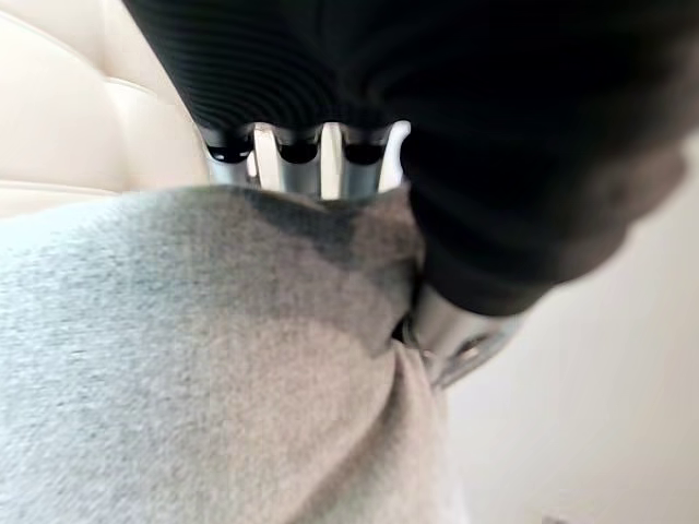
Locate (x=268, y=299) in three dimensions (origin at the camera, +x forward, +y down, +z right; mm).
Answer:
(88, 4, -23)

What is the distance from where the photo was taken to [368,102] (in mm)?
66

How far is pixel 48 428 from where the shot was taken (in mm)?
74

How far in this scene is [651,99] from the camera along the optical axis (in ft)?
0.149

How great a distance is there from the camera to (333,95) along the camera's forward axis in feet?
0.232

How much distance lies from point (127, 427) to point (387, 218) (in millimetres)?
81

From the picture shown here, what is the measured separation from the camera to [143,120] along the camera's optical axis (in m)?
0.565

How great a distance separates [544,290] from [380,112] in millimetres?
52

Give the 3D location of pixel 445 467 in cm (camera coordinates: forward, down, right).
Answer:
(9.7, 5.2, 2.5)

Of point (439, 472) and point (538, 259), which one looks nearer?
point (538, 259)

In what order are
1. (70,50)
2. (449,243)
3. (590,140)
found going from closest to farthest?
(590,140)
(449,243)
(70,50)

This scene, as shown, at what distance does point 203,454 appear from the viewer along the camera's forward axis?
0.083 meters

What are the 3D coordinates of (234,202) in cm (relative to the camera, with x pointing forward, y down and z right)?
(9.3, -2.2, -3.3)

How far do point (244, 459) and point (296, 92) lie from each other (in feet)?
0.278

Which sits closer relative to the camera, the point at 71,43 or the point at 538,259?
the point at 538,259

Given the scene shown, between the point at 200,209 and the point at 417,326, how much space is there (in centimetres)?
6.6

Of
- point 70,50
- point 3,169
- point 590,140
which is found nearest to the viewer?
point 590,140

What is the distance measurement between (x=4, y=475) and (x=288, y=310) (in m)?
0.068

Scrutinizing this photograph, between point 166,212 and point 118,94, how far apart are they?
1.971 ft

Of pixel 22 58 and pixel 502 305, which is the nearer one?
pixel 502 305

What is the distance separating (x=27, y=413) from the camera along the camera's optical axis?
7.3cm

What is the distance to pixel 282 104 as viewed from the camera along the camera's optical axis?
7.5cm

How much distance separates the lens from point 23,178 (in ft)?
1.249
